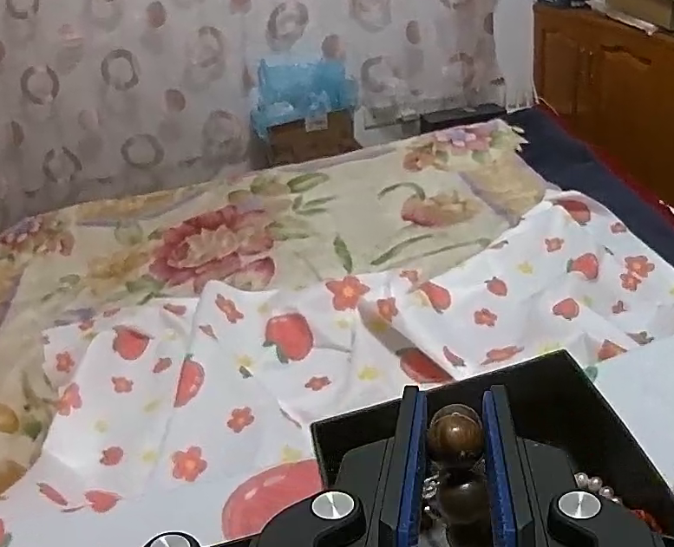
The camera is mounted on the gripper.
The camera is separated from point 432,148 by 1.267 m.
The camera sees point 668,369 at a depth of 0.279 m.
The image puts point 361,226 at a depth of 1.054 m.
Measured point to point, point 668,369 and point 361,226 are 0.805 m apart.
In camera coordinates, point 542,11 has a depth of 1.863 m.
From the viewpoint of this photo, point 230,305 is 0.844 m away.
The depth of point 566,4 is 1.761 m.
